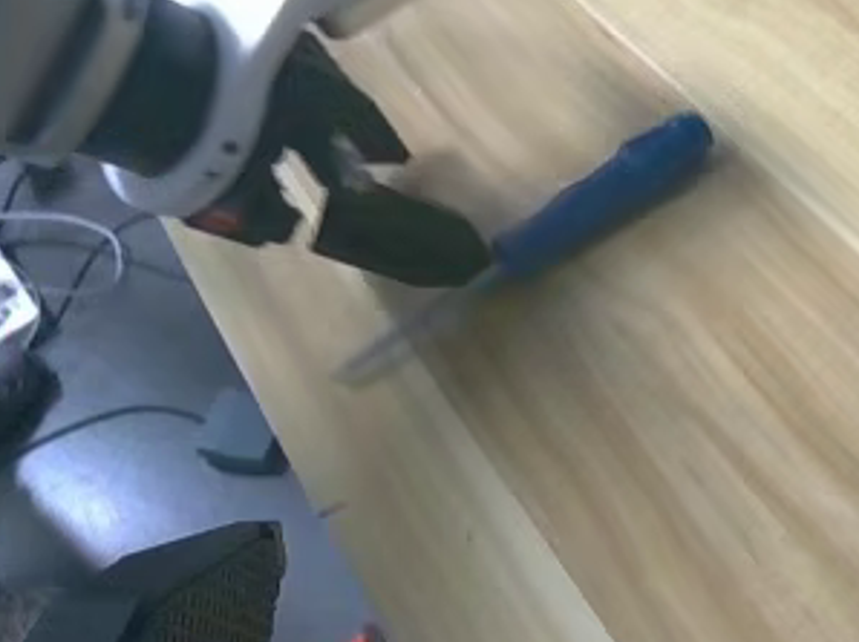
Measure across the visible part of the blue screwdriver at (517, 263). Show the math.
Actual size: about 14.0 cm
Opposite edges: (353, 383), (707, 126)
Size in the image = sqrt((707 - 353)^2 + (383 - 126)^2) = 437 px
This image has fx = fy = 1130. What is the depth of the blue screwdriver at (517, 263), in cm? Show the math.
Depth = focal length * actual size / size in the image = 1130 * 14.0 / 437 = 36.2 cm
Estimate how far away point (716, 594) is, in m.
0.282
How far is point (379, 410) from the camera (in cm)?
34.3
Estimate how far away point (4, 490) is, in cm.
108.9
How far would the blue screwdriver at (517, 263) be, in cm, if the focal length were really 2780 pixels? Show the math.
Depth = focal length * actual size / size in the image = 2780 * 14.0 / 437 = 89.1 cm
